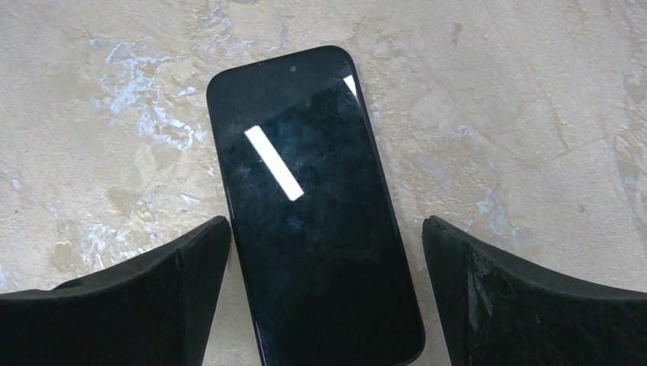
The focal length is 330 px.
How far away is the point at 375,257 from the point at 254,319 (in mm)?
59

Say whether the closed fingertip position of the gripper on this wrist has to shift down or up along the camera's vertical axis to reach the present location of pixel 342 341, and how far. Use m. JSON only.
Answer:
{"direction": "down", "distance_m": 0.051}

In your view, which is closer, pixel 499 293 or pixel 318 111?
pixel 499 293

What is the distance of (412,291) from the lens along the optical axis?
144 mm

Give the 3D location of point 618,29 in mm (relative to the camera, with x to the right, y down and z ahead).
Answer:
(147, -81, 167)

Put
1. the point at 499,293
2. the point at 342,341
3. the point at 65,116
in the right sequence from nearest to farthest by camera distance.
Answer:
the point at 499,293 < the point at 342,341 < the point at 65,116

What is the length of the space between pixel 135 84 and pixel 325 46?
0.097m

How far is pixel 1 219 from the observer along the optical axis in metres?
0.156

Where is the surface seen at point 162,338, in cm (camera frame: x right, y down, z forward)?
(-4.5, 4.0, 8.8)

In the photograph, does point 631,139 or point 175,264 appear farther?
point 631,139

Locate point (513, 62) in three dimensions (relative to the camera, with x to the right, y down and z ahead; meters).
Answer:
(0.092, -0.063, 0.165)

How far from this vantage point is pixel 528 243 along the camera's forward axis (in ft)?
0.498

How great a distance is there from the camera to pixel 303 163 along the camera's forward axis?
15.1 cm

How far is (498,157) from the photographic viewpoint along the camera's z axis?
0.158 metres

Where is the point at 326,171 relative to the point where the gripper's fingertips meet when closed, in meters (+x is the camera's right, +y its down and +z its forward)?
(0.000, -0.023, 0.001)

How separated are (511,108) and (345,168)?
8.8cm

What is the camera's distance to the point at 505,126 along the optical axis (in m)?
0.160

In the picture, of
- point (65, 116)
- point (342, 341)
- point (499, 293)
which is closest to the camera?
point (499, 293)

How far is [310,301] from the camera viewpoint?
14.3cm

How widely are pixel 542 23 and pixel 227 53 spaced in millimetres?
161

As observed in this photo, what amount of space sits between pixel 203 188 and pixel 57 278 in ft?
0.257

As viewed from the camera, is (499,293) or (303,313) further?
(303,313)

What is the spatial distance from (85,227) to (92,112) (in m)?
0.057

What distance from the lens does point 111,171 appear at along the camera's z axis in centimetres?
15.8

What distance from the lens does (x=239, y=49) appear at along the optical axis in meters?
0.167

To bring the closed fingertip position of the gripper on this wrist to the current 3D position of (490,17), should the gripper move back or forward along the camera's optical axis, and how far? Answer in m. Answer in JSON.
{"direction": "forward", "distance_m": 0.018}

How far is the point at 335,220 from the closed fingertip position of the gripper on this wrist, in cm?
0.5
